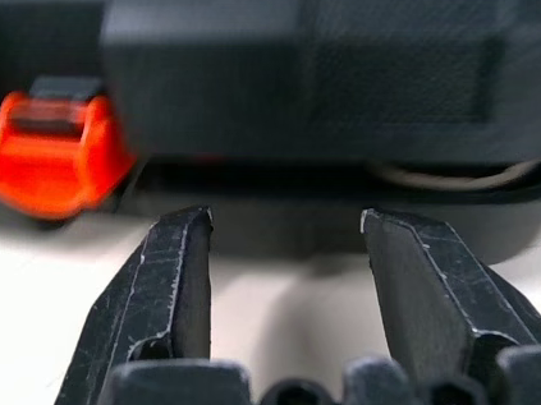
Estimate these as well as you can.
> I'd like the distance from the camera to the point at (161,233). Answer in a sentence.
From where the picture was taken, the point at (161,233) is about 3.3 inches away.
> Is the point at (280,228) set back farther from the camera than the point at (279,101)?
yes
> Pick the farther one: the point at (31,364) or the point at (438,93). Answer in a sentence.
Looking at the point at (31,364) and the point at (438,93), the one further back is the point at (31,364).
